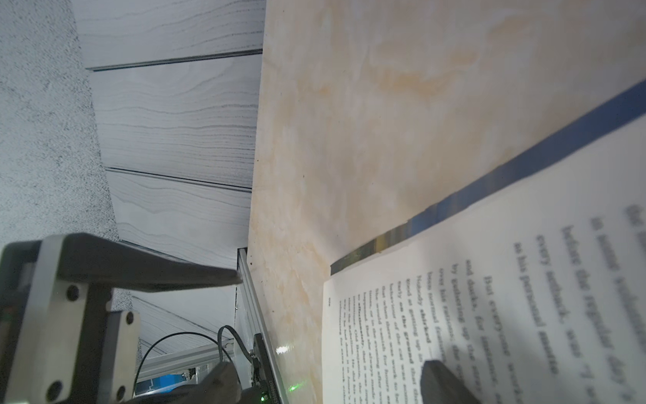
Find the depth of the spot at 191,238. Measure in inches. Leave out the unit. 20.7
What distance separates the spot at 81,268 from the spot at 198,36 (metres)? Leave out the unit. 0.383
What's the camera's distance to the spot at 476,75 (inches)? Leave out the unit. 3.9
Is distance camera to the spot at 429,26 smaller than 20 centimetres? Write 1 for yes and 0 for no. 1
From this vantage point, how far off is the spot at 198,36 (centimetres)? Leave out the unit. 39.3
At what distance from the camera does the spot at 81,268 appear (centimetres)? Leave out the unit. 11.6
